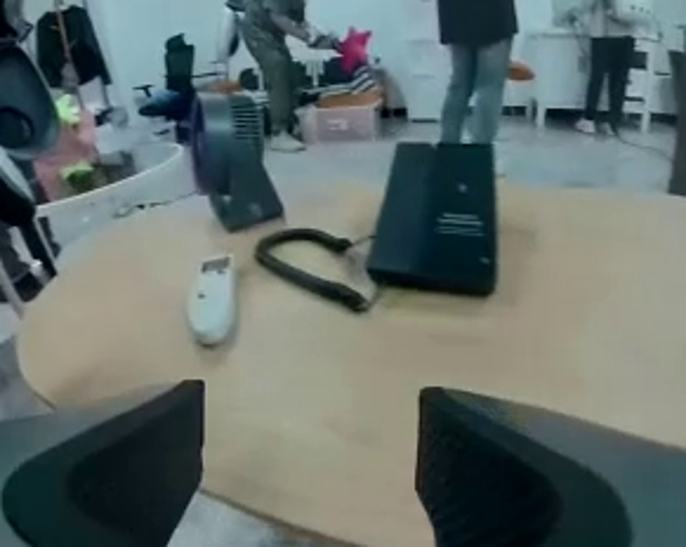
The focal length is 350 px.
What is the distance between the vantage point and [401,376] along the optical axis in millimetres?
266

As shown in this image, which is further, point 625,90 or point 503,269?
point 625,90

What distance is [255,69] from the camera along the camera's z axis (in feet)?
11.320

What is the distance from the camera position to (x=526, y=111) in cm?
289.9

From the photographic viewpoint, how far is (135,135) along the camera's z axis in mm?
2985

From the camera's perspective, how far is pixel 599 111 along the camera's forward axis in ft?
7.817

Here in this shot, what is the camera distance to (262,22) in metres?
2.126

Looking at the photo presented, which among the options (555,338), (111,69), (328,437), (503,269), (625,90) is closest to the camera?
(328,437)

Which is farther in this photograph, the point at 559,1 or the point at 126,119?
the point at 126,119

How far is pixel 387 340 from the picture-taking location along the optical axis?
297 mm

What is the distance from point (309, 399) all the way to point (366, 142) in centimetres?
255.5

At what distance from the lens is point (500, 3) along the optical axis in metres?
1.212

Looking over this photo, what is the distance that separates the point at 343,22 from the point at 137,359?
3.626 metres

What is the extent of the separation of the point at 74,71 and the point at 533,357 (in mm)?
3484

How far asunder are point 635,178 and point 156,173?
7.520ft

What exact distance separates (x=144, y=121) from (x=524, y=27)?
3.850 m

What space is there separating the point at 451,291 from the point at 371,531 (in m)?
0.216

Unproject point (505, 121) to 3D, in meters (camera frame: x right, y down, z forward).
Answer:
(1.475, -1.312, 2.857)

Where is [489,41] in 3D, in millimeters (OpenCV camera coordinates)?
(673, -1007, 1326)

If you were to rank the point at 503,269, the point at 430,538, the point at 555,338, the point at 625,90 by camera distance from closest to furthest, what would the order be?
1. the point at 430,538
2. the point at 555,338
3. the point at 503,269
4. the point at 625,90

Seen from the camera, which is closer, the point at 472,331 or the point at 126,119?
the point at 472,331

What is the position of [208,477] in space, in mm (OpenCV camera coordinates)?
(-82, 131, 206)

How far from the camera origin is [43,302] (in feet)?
1.216
